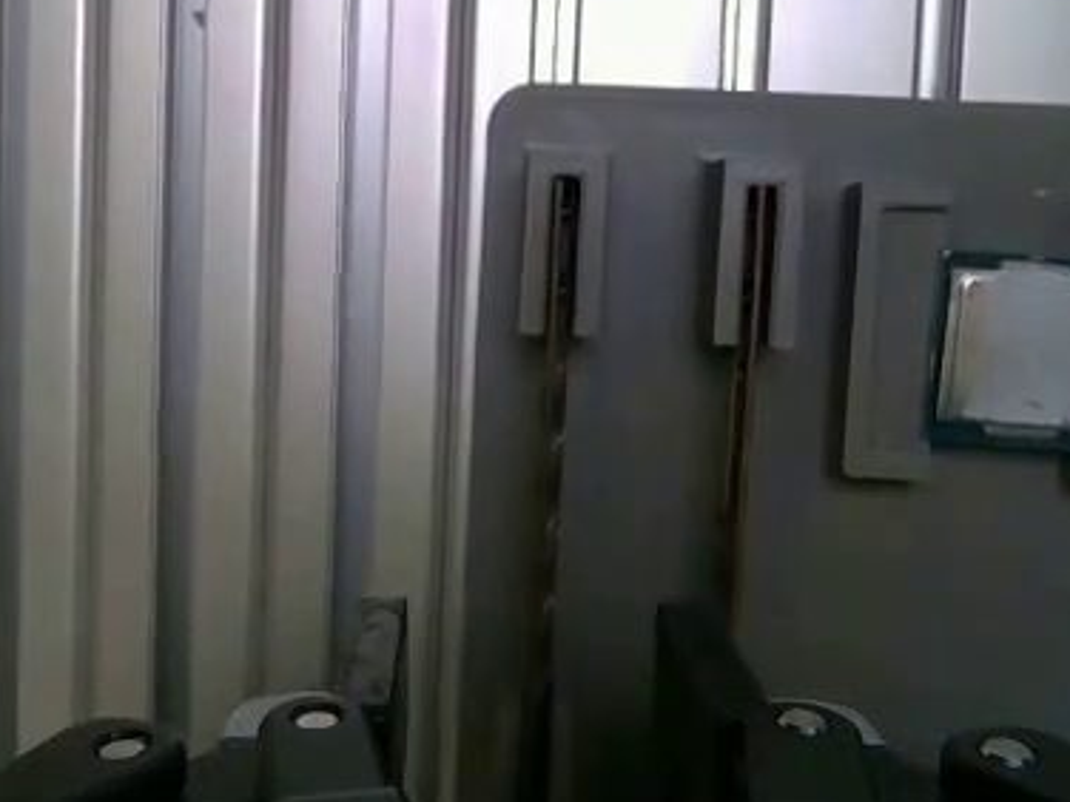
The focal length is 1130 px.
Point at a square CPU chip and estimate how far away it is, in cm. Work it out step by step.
Location: (1031, 328)
Edges: (1023, 447), (1035, 259)
Apparent span = sqrt((1035 - 1023)^2 + (447 - 259)^2) = 188 px
Physical span: about 3.6 cm
Depth = focal length * physical span / apparent span = 1130 * 3.6 / 188 = 21.6 cm
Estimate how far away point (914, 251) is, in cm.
21.4
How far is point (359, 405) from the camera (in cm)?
24.3
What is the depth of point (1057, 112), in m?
0.220
